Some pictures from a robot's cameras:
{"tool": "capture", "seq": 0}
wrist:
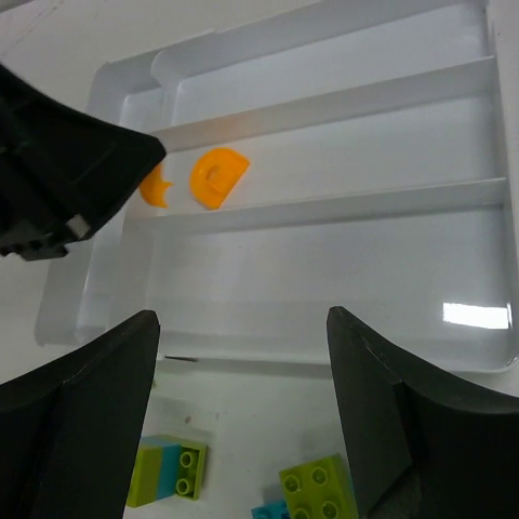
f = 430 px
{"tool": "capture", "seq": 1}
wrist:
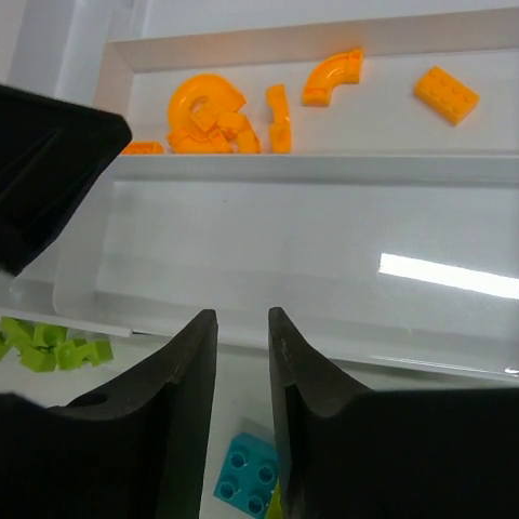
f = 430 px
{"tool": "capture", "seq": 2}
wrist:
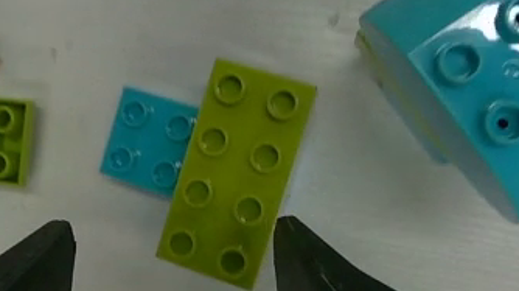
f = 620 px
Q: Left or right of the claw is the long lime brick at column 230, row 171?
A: Right
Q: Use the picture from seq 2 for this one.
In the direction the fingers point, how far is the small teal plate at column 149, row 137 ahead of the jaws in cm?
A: 5.6 centimetres
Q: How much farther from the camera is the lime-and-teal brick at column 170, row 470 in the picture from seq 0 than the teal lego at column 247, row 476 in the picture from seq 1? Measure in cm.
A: 5.1 centimetres
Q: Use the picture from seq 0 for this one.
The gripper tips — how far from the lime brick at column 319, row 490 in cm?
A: 12.4 centimetres
